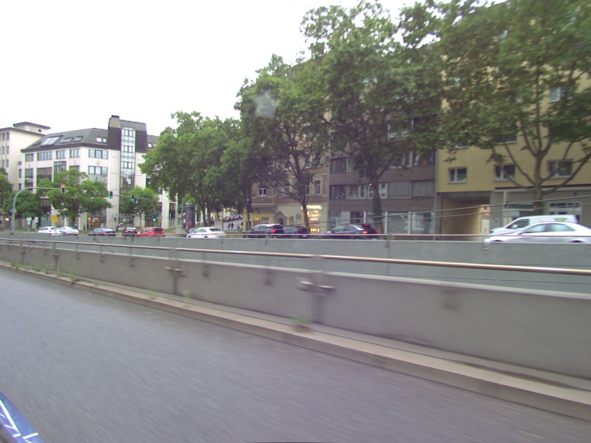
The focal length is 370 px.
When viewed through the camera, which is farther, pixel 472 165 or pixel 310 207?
pixel 310 207

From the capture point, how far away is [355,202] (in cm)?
4061

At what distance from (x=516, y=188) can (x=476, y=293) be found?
21.9 m

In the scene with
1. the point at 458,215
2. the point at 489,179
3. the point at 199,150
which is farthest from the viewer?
the point at 199,150

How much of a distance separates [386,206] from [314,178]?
1023cm

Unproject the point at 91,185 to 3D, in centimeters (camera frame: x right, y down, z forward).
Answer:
(-3903, -680, 7033)

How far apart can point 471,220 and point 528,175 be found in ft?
38.1

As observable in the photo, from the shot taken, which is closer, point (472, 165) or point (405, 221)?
point (472, 165)

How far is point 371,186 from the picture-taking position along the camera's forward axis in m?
32.0

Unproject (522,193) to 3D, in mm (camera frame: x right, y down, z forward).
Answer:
(18251, -2160, 29705)

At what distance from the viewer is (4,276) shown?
11.6m

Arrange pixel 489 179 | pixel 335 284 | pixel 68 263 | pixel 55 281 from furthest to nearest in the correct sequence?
pixel 489 179
pixel 335 284
pixel 68 263
pixel 55 281

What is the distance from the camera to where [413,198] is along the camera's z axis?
3618 centimetres

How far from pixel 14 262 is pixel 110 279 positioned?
323 inches

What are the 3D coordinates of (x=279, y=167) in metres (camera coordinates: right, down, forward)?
(-1.86, -5.94, 41.81)

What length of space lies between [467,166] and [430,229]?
6449 mm

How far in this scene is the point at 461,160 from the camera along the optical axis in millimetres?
32886

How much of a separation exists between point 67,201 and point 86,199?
18.6 ft

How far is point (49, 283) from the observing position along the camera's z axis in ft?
32.1

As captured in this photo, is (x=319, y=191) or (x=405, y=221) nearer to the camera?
(x=405, y=221)

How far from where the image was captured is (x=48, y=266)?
35.9 feet

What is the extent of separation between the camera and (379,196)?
3246 cm

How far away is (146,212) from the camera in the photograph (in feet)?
252
